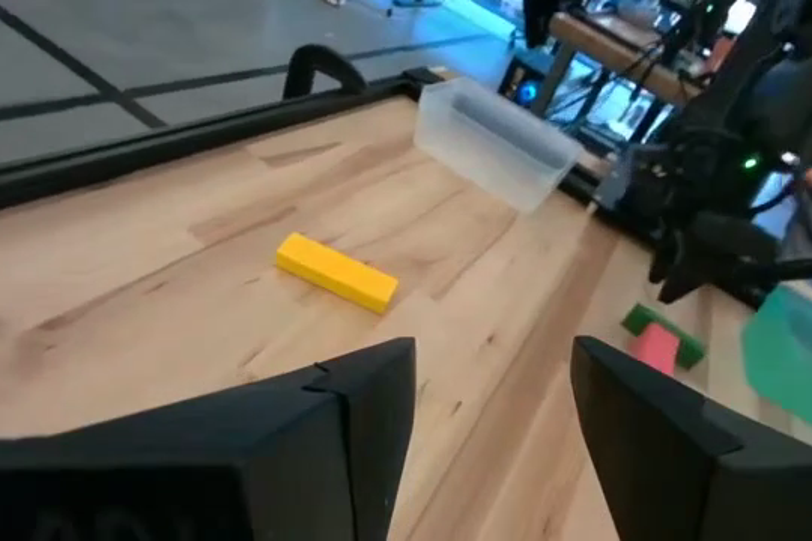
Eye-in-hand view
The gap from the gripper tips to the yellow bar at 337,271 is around 27.1 cm.
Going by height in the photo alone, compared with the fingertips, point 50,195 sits higher.
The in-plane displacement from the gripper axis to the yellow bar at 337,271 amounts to 9.5 cm to the left and 6.6 cm down.
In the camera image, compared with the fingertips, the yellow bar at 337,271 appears higher.
